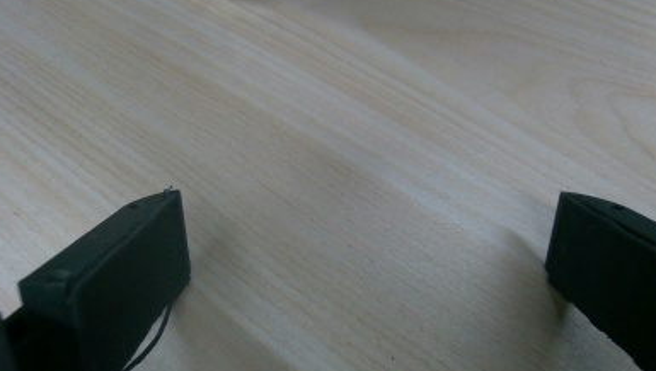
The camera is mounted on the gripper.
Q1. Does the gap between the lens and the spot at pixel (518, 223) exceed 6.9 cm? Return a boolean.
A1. true

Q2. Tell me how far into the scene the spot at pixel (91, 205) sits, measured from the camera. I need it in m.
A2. ~0.107 m

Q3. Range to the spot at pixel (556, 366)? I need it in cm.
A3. ~8.7 cm

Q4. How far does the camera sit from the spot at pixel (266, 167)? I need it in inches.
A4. ~4.4 in

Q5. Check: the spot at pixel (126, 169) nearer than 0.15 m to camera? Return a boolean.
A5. true

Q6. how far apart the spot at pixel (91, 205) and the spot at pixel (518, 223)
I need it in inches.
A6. ~4.8 in

